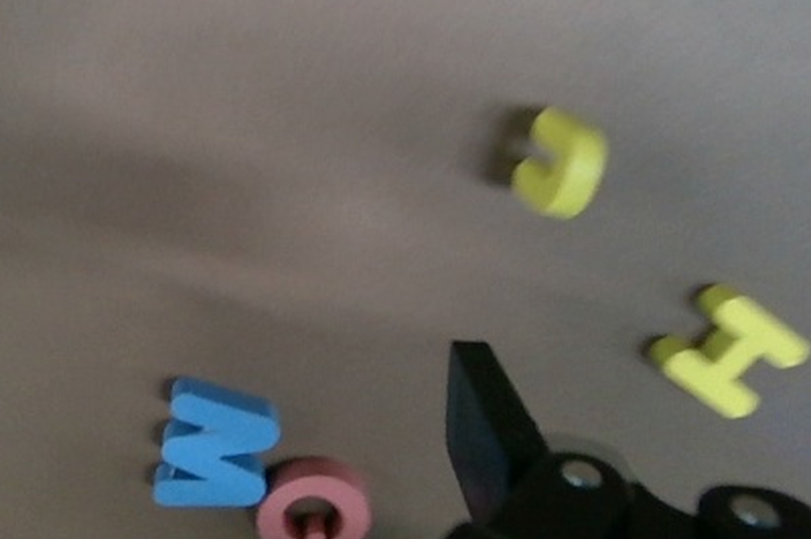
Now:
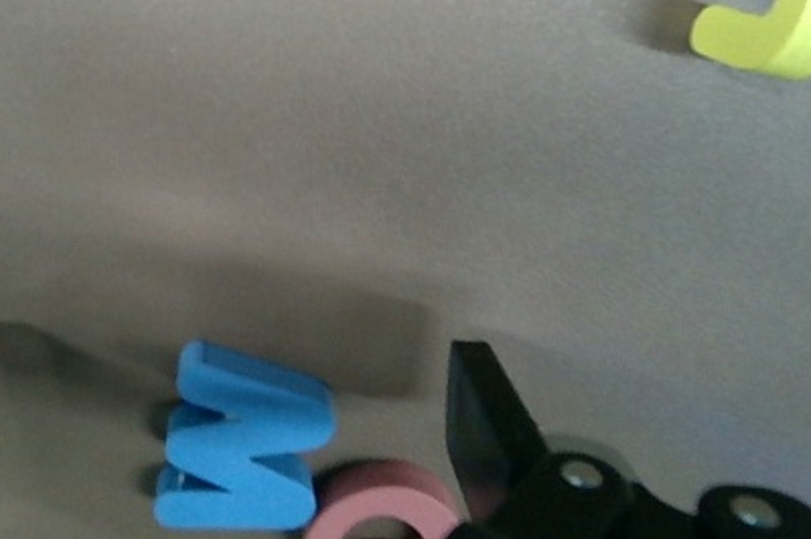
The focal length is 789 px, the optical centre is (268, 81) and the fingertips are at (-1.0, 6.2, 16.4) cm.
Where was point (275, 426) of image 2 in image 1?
[239, 435]
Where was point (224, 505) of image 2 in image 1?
[202, 489]
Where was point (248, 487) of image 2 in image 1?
[219, 477]
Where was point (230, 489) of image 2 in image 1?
[206, 478]
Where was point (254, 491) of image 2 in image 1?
[223, 480]
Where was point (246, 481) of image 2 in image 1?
[218, 473]
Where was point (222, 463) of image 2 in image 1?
[201, 460]
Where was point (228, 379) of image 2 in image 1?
[206, 403]
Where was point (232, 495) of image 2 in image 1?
[208, 482]
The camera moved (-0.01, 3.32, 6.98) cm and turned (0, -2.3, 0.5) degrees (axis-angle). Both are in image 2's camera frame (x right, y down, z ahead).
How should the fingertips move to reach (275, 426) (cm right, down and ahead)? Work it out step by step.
Match in image 1: (239, 435)
Lens distortion: small
Without the rotation = (239, 435) rotated by (0, 2.3, -0.5) degrees = (274, 435)
Shift in y = 435 - 426 = 9 px, too small to triangulate
Depth by eye ~ 15.0 cm
Right of the camera = (x - centre x) * depth / focal length = (275 - 268) * 15.0 / 789 = 0.1 cm
Down from the camera = (y - centre y) * depth / focal length = (426 - 81) * 15.0 / 789 = 6.6 cm
Offset = (right, down, depth) - fingertips = (0.1, 6.6, 15.0) - (-1.0, 6.2, 16.4) = (1.1, 0.4, -1.4) cm
Between the fingers? yes
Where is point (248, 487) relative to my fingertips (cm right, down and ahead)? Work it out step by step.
Match in image 1: (219, 477)
Lens distortion: small, but the parallax is too slight for a reliable depth
Depth by eye ~ 15.4 cm
Right of the camera = (x - centre x) * depth / focal length = (248 - 268) * 15.4 / 789 = -0.4 cm
Down from the camera = (y - centre y) * depth / focal length = (487 - 81) * 15.4 / 789 = 7.9 cm
Offset = (right, down, depth) - fingertips = (-0.4, 7.9, 15.4) - (-1.0, 6.2, 16.4) = (0.6, 1.7, -1.0) cm
Between the fingers? maybe
